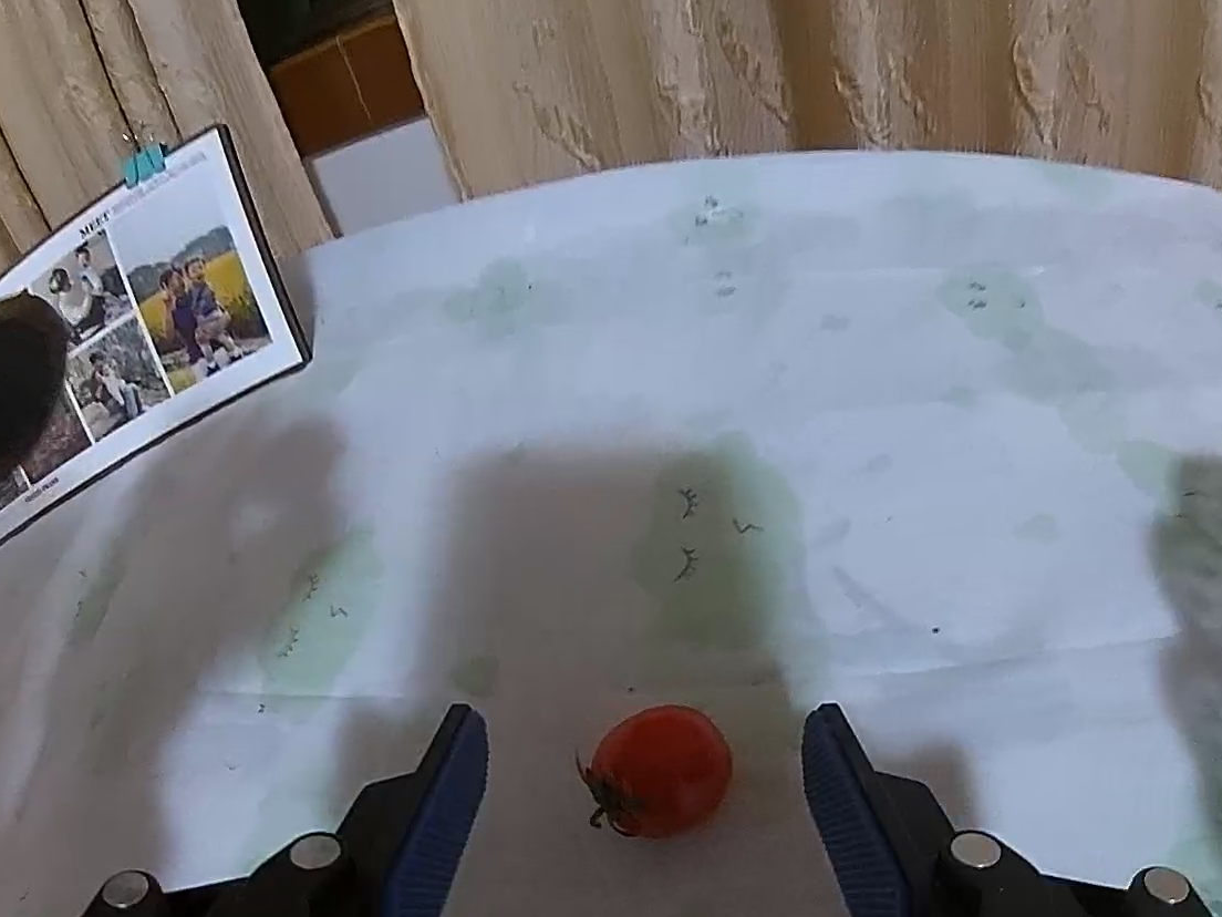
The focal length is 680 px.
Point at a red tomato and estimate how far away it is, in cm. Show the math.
Pixel: (660, 770)
Opposite edges: (589, 787), (731, 757)
Size in pixels = sqrt((731 - 589)^2 + (787 - 757)^2) = 145 px
Actual size ≈ 2.7 cm
Distance from the camera = focal length * actual size / size in pixels = 680 * 2.7 / 145 = 12.7 cm
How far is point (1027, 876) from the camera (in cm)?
6.8
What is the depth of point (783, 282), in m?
0.259
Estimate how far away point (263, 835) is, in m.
0.145
